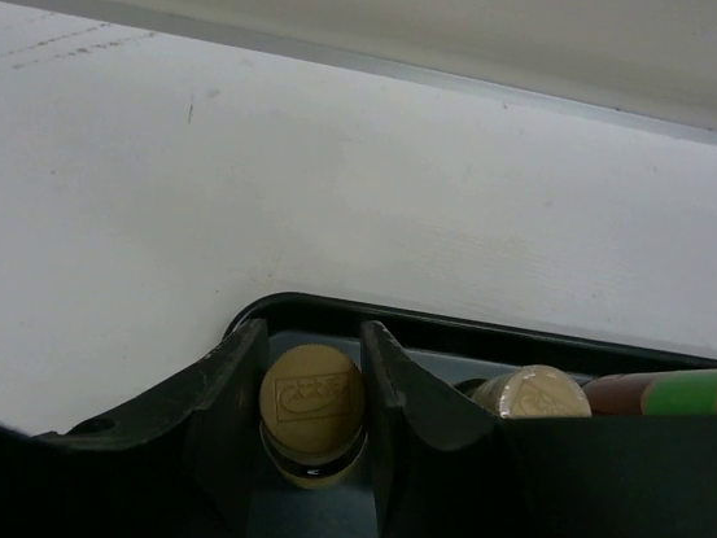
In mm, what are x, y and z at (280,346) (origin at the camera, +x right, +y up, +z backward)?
(-46, -45, -293)

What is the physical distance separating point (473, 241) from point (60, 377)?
0.264 m

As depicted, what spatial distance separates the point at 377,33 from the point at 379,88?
0.051m

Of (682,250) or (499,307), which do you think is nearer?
(499,307)

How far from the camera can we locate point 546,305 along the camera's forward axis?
0.328 metres

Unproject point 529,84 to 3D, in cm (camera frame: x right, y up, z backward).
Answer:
(13.5, 14.5, -40.8)

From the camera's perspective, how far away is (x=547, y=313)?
12.82 inches

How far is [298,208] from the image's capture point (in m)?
0.330

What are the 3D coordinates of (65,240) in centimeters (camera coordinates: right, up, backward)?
(-18.1, 1.8, -30.1)

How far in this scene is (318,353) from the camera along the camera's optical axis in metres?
0.136

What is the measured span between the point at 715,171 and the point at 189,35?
40.7 cm

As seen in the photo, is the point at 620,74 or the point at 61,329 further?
the point at 620,74

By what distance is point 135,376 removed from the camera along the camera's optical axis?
0.277 meters

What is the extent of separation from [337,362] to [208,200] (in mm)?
222

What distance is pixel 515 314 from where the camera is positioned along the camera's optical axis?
0.322 metres

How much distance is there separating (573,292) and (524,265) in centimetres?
3.5

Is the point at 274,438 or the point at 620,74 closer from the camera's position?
the point at 274,438

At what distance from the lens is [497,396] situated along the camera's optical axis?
14.9cm

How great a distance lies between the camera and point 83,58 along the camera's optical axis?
0.354 meters

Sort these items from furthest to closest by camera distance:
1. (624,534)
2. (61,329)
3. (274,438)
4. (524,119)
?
(524,119)
(61,329)
(274,438)
(624,534)

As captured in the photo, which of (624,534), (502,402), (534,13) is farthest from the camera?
(534,13)

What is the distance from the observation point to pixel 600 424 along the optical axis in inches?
1.34

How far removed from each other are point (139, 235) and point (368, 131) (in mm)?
171
